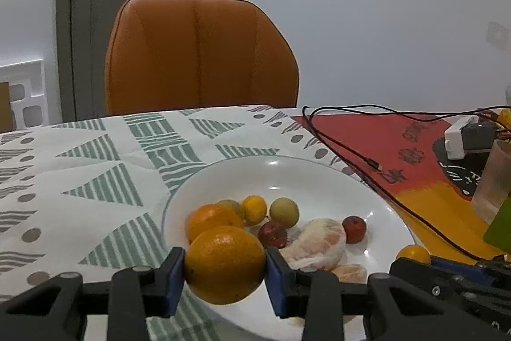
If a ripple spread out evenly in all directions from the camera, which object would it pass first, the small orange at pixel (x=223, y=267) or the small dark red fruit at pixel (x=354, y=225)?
the small orange
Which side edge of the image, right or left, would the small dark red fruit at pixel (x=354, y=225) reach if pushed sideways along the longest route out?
left
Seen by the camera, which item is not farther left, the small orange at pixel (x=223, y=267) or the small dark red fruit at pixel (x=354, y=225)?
the small dark red fruit
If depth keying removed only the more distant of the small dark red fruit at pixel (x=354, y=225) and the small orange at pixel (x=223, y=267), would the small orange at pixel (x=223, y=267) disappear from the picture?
no
